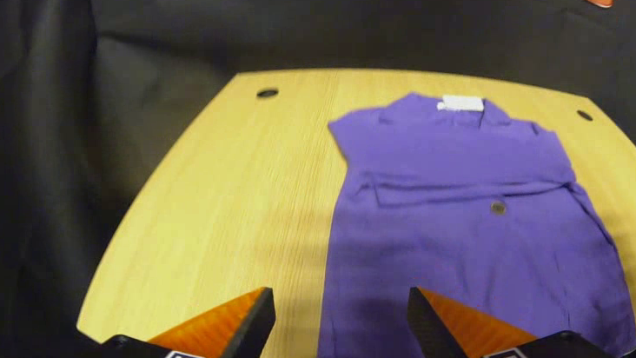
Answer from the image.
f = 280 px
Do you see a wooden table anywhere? yes
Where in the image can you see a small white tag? [462, 104]
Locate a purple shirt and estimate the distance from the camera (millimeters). [468, 236], 287 mm
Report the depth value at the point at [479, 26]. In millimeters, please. 488 mm
